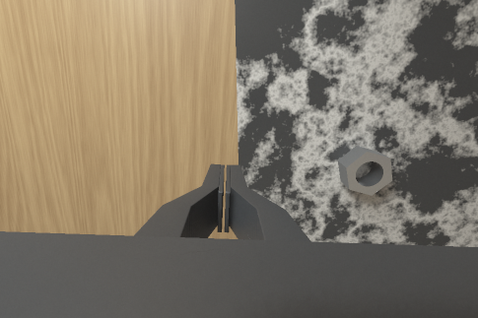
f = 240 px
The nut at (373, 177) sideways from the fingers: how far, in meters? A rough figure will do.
0.14 meters to the right.
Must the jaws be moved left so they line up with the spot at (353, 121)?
Nope.
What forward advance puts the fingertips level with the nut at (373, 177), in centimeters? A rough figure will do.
About 9 centimeters.
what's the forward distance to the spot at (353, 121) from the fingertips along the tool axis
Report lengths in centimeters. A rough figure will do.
About 10 centimeters.
